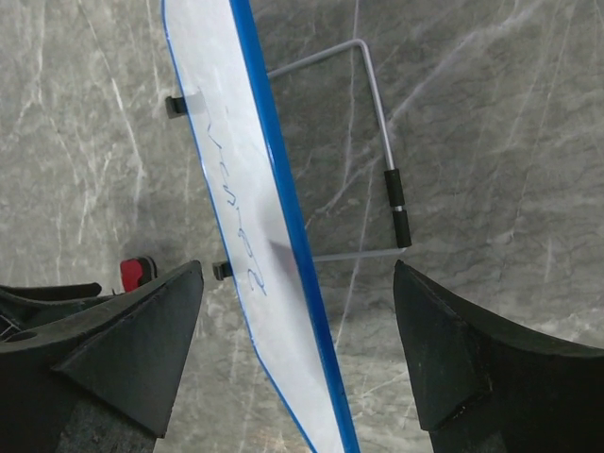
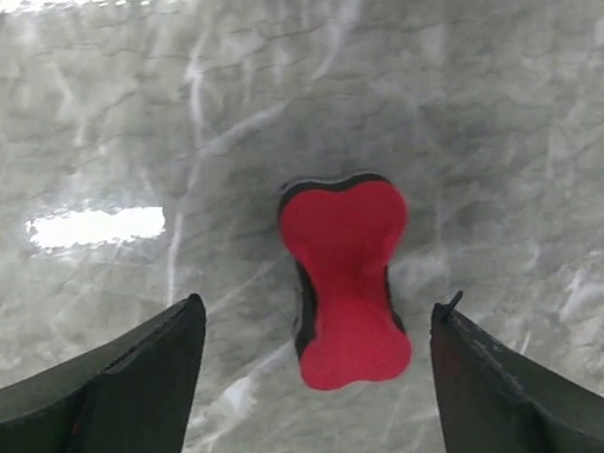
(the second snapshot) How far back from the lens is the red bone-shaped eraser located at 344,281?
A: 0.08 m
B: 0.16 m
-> B: 0.16 m
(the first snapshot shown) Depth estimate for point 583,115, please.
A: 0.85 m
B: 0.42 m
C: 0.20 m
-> C: 0.20 m
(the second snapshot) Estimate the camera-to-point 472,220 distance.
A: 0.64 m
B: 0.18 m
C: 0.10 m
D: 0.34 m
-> B: 0.18 m
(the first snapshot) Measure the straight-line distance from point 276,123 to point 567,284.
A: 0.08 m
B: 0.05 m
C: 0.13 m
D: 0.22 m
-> D: 0.22 m
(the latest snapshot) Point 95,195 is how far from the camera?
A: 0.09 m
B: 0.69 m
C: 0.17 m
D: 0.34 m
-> C: 0.17 m
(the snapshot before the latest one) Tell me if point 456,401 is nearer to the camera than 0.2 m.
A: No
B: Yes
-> B: Yes
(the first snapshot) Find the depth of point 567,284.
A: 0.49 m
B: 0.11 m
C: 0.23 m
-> C: 0.23 m
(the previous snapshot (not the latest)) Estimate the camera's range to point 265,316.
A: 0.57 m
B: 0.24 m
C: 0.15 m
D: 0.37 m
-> B: 0.24 m
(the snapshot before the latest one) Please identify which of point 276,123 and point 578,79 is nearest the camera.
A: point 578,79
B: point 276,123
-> B: point 276,123
